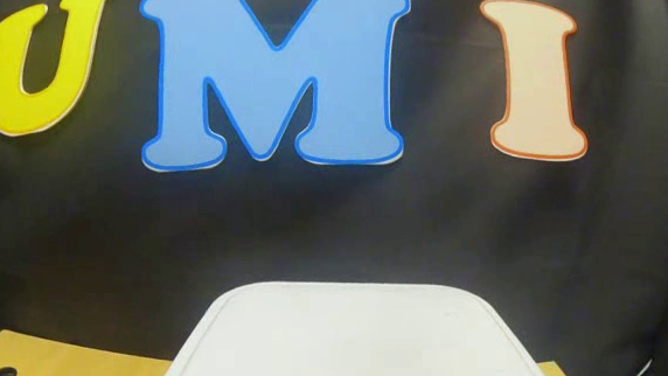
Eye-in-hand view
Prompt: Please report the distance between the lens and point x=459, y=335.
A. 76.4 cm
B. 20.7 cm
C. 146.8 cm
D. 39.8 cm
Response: B

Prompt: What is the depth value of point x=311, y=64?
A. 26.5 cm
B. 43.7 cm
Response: B

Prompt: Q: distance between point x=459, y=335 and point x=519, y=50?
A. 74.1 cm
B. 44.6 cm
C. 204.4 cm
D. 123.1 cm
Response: B

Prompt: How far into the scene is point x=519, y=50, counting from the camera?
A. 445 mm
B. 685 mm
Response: A

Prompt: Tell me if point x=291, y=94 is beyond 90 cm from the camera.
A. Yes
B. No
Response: B

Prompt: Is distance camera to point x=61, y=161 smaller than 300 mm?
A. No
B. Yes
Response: A

